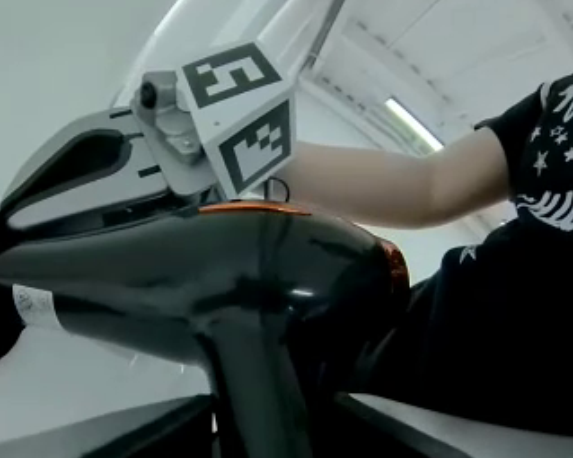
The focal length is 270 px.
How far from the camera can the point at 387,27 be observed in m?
1.980

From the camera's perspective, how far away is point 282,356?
0.316 ft

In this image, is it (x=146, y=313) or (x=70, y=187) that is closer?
(x=146, y=313)

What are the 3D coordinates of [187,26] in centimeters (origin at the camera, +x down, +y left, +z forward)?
(-69.1, 31.6, 78.3)

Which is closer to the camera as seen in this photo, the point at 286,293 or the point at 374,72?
the point at 286,293

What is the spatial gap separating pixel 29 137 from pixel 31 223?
706mm

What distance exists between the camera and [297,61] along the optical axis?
2.455 m

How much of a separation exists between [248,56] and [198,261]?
5.30 inches

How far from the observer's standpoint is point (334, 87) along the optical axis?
10.824 ft

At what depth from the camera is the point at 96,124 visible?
0.530 ft

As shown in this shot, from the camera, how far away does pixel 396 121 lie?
10.103ft

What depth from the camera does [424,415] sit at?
0.077 meters

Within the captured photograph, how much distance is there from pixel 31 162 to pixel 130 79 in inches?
34.95

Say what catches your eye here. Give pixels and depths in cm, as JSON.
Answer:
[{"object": "hair dryer", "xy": [205, 279], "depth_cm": 10.5}]

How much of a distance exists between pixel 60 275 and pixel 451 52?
8.561ft

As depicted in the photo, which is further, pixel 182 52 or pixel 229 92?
pixel 182 52

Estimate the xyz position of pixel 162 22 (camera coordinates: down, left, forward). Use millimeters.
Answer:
(-711, 400, 764)

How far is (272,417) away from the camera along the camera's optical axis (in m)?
0.084
